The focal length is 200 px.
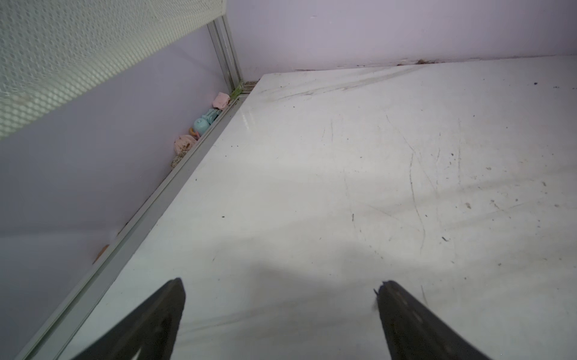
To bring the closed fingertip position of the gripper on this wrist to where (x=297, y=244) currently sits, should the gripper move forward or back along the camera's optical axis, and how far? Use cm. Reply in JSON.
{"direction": "forward", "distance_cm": 8.3}

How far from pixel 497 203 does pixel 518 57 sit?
30.2 centimetres

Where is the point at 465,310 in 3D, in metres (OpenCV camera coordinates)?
(0.116, 0.080, 0.129)

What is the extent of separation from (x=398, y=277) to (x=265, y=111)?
282 millimetres

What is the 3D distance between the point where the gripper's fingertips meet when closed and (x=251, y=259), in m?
0.088

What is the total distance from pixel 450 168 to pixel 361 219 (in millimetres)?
106

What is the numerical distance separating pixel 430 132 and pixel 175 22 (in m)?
0.289

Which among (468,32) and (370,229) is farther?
(468,32)

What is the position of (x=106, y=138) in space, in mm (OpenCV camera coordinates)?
(-225, -46, 256)

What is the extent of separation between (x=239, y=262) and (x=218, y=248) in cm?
2.6

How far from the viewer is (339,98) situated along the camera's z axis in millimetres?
323

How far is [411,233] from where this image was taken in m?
0.166

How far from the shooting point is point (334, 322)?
0.449 feet

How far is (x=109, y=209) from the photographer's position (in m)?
0.265

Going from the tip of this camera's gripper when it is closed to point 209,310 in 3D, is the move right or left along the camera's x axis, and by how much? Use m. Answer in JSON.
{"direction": "left", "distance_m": 0.058}

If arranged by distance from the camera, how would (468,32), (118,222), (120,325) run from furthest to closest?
(468,32) > (118,222) > (120,325)

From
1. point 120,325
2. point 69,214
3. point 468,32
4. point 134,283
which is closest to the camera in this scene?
point 120,325

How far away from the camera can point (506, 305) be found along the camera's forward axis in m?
0.127

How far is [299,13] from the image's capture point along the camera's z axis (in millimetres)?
363

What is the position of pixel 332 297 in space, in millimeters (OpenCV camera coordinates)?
(35, 82, 147)

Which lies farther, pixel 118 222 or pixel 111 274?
pixel 118 222

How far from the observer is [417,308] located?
0.238ft

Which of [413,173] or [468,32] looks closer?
[413,173]

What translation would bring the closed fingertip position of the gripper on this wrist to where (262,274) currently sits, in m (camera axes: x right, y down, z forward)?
(-0.018, 0.025, 0.071)

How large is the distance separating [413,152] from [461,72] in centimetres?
19.9

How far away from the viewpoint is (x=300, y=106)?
329mm

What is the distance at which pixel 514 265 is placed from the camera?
14.0 centimetres
